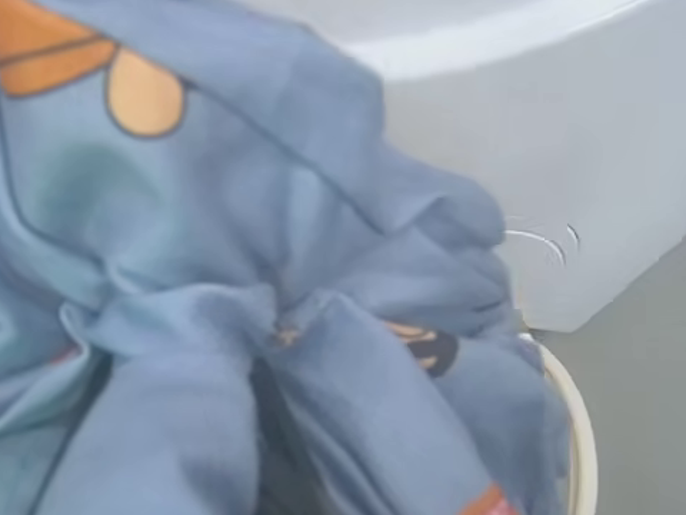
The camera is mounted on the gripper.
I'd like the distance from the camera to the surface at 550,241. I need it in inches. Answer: 17.8 inches
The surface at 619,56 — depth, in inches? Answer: 13.2 inches
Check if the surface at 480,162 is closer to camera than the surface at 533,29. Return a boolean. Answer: false
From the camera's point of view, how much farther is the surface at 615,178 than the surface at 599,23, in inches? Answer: 3.5 inches
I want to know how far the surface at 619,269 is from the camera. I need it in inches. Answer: 19.1 inches
